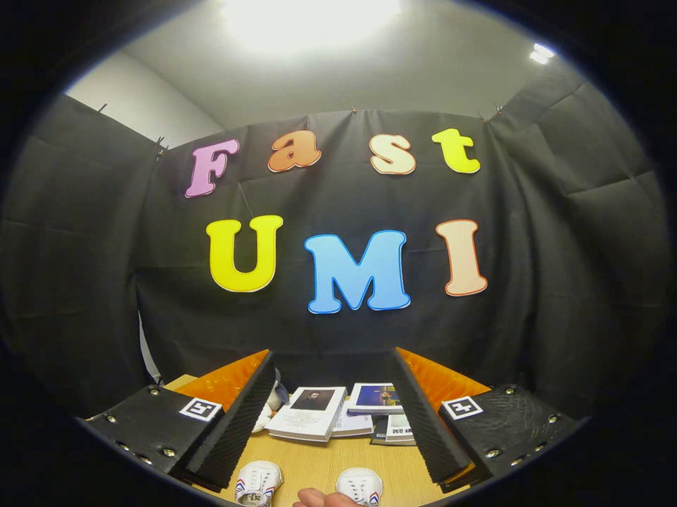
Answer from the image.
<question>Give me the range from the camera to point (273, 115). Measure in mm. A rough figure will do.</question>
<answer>1852 mm</answer>
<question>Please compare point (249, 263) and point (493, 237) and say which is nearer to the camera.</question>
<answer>point (493, 237)</answer>
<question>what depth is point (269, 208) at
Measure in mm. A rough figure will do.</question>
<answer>845 mm</answer>
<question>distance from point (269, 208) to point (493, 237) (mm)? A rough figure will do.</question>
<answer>831 mm</answer>
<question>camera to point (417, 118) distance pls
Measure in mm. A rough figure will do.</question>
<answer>838 mm</answer>
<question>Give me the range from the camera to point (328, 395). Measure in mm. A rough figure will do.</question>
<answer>556 mm</answer>
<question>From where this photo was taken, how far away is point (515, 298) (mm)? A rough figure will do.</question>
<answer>613 mm</answer>
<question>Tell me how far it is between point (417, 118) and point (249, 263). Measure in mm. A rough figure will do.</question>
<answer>1014 mm</answer>
